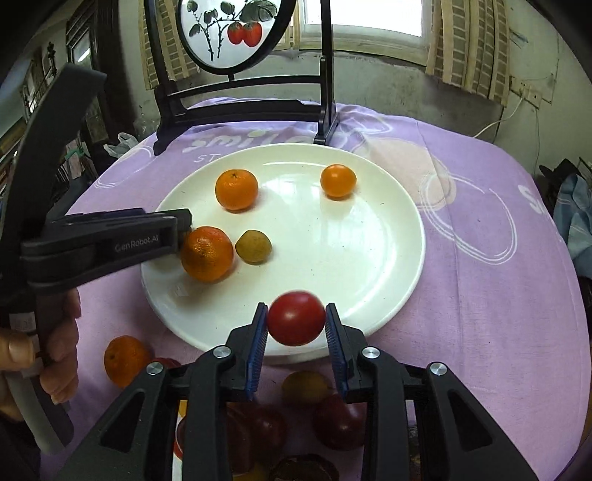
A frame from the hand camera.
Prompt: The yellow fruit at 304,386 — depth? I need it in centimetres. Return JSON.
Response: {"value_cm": 11.9}

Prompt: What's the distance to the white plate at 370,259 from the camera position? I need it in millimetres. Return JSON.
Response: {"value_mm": 186}

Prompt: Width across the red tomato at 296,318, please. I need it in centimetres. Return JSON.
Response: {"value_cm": 2.9}

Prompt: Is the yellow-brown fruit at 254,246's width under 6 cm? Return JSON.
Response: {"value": true}

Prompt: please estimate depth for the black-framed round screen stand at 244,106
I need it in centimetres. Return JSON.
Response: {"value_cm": 34.7}

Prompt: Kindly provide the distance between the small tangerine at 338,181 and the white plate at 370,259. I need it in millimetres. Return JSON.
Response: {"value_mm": 87}

